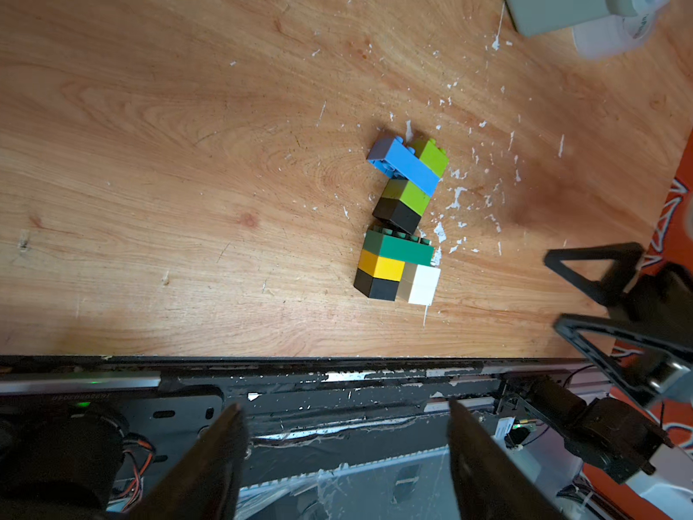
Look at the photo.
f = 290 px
Where along the depth axis is the point at (46,164), counting from the camera?
(a) 31.7 centimetres
(b) 17.9 centimetres
(b)

dist the point at (396,400) to the point at (97,261)?
(a) 65.5 centimetres
(b) 33.5 centimetres
(b)

Could you estimate how far the point at (97,261) is from the camera?
(a) 4.8 centimetres
(b) 9.8 centimetres
(c) 2.3 centimetres
(d) 20.2 centimetres
(d)

